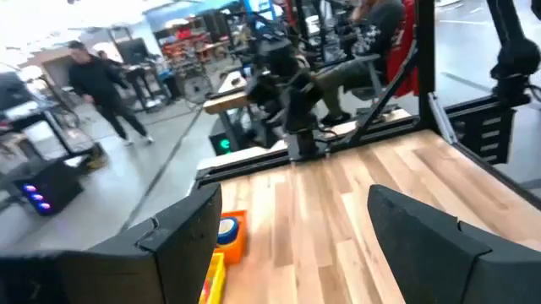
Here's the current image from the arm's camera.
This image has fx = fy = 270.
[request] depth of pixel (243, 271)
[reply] 54.9 cm
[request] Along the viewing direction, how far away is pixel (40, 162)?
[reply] 311.5 cm
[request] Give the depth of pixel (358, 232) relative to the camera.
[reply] 55.2 cm
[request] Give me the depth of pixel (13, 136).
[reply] 303.4 cm
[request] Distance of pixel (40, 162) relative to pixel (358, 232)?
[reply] 383.1 cm
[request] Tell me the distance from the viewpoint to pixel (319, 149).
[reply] 84.9 cm
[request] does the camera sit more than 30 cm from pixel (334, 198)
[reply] Yes
